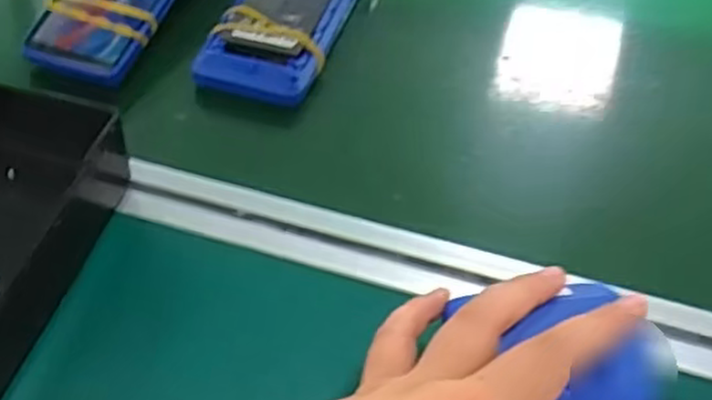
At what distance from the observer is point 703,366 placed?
0.397m

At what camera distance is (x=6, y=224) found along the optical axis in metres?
0.403

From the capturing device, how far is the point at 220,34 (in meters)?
0.517

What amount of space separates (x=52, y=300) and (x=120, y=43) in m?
0.210

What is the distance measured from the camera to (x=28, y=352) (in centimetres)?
35.0

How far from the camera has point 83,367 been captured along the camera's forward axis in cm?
35.2

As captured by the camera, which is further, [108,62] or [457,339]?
[108,62]

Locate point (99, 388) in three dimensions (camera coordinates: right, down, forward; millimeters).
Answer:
(-130, 95, 348)

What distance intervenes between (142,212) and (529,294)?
22.8 cm

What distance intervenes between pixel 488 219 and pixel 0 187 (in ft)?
2.130

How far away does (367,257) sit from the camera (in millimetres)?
429

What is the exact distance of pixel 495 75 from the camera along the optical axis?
84.4cm

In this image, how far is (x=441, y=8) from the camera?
76.4 centimetres

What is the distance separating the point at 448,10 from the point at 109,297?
0.512 metres

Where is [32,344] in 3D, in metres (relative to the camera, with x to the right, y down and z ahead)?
(-0.167, 0.074, 0.352)

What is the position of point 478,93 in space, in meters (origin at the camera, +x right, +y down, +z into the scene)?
(0.129, -0.113, 0.849)

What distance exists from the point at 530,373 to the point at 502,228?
67.7 centimetres

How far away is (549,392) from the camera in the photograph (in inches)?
11.78

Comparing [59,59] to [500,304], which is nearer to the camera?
[500,304]

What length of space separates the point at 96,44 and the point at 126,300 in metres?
0.210

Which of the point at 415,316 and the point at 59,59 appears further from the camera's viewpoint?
the point at 59,59
